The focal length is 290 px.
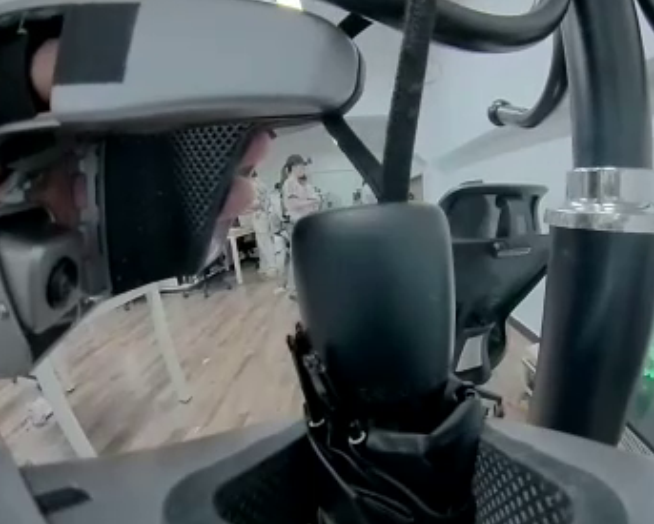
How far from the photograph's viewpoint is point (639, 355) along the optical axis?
2.59 inches

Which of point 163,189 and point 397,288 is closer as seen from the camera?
point 397,288

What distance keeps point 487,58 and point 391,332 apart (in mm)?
2373

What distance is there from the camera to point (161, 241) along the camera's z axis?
0.112 meters

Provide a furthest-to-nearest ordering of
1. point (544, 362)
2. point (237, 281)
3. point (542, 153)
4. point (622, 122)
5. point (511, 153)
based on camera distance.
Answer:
point (237, 281) → point (511, 153) → point (542, 153) → point (544, 362) → point (622, 122)

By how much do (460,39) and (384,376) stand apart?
10.4 cm

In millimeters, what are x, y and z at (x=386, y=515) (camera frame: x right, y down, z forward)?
(16, 90, 79)

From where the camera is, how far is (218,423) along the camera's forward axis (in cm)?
135.6

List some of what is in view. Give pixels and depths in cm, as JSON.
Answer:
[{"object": "folded black cloth umbrella", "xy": [372, 307], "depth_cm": 8.4}, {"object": "black metal coat stand", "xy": [607, 88], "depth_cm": 6.0}]

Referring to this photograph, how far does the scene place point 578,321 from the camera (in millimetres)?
79

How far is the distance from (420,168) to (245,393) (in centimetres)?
354.8

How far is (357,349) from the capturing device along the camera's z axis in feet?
0.289

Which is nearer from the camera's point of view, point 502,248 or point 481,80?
point 502,248

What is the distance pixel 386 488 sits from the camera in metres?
0.081

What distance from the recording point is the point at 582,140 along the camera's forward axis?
0.242ft

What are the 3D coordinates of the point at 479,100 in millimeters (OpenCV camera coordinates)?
(1104, -1279, 1844)

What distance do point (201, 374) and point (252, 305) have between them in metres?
1.375

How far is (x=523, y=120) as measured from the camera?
142 mm
